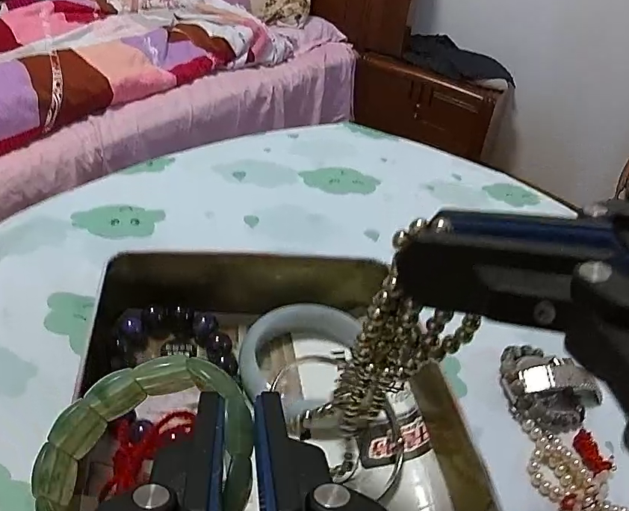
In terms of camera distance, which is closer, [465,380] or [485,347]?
[465,380]

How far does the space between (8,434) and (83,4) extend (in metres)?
1.42

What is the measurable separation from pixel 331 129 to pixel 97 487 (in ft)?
1.37

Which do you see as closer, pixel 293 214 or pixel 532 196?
pixel 293 214

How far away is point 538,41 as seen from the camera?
1554 millimetres

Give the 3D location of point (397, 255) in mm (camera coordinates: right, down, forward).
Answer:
(20, 0, 112)

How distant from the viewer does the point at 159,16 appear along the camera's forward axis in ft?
4.04

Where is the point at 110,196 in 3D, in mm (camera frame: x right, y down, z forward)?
(-152, -46, 320)

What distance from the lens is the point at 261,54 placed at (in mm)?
1257

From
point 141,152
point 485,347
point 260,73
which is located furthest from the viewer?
point 260,73

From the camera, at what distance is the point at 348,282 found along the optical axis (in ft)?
0.82

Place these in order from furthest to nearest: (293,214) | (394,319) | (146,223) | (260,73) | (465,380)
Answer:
(260,73), (293,214), (146,223), (465,380), (394,319)

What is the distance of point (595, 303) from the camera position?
7.2 cm

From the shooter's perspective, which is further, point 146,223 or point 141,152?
point 141,152

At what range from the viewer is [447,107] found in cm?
150.7

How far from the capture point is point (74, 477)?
102 mm

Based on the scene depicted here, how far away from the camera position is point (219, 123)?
3.473 feet

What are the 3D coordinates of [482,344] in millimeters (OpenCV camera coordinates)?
(107, 53, 271)

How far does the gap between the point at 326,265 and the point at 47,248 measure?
17.9cm

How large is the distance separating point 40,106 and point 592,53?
6.135ft

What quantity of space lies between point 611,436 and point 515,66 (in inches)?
70.92

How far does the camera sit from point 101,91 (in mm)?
827

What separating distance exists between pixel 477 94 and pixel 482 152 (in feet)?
0.66
